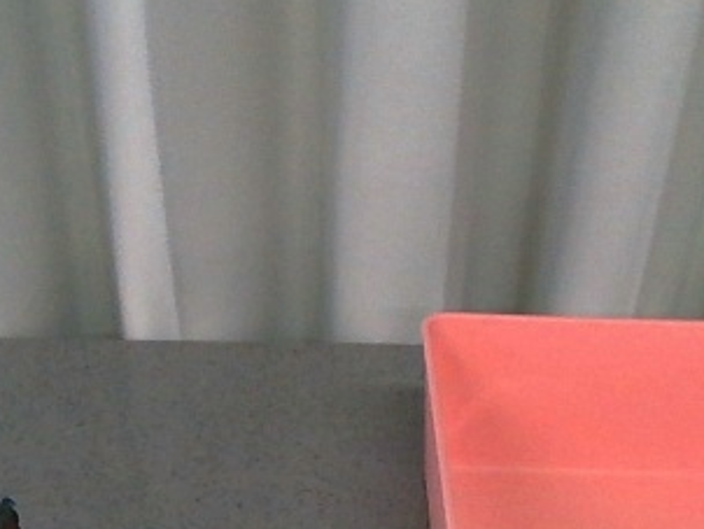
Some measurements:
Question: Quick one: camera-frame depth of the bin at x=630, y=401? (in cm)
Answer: 55.0 centimeters or so.

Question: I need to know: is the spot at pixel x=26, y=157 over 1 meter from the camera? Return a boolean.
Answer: false

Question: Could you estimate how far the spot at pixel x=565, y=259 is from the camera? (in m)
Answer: Looks like 0.702 meters.

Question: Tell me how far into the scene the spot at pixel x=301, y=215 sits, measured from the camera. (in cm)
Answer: Close to 70.8 centimeters.

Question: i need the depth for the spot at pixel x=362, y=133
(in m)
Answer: 0.646 meters, roughly.

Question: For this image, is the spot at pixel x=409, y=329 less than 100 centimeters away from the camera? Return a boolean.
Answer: true

